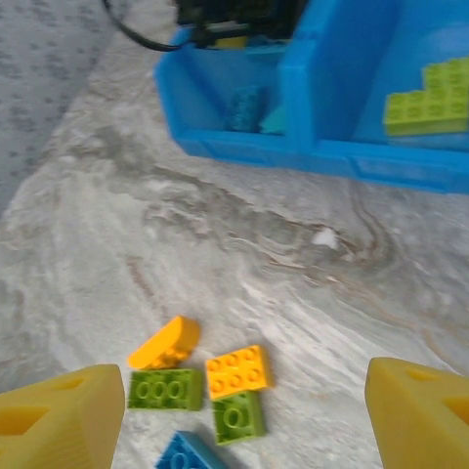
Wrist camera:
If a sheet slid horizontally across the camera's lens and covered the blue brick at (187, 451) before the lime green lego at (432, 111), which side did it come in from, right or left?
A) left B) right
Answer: A
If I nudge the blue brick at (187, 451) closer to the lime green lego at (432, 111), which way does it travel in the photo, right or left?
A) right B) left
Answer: A
